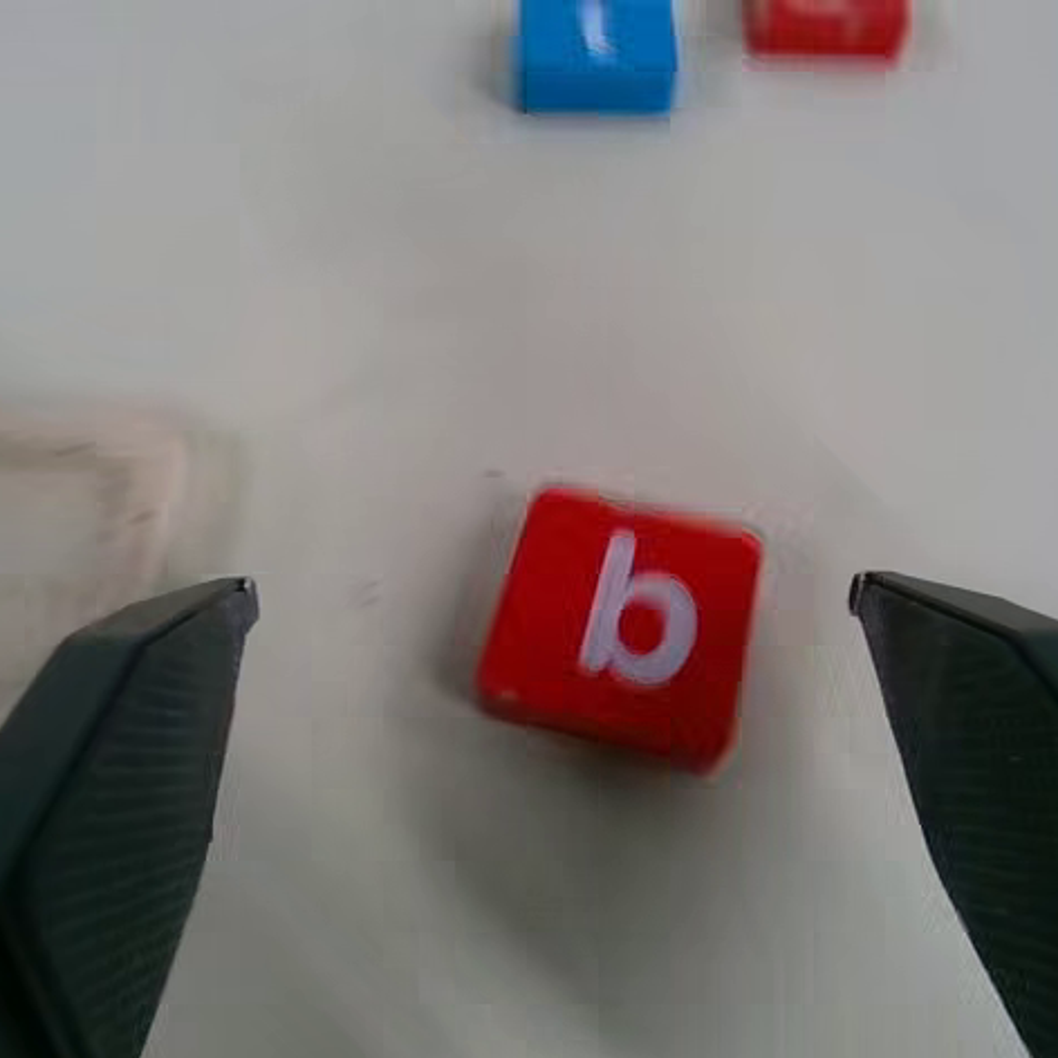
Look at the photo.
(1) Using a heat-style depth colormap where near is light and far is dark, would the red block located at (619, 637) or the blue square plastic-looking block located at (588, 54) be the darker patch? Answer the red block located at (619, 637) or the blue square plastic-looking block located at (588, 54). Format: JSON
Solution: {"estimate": "the blue square plastic-looking block"}
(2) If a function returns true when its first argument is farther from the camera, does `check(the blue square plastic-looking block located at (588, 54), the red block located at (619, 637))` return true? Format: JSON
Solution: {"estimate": "yes"}
